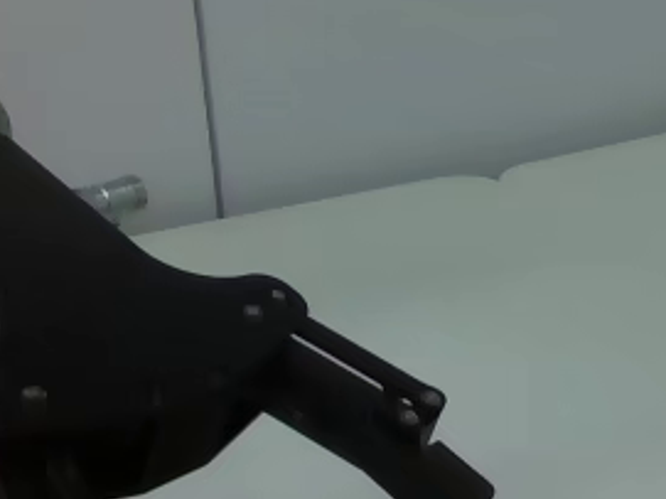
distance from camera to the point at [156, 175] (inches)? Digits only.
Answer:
33.4
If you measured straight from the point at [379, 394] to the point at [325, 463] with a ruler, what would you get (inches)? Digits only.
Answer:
7.7
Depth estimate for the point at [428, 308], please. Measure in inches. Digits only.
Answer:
27.3
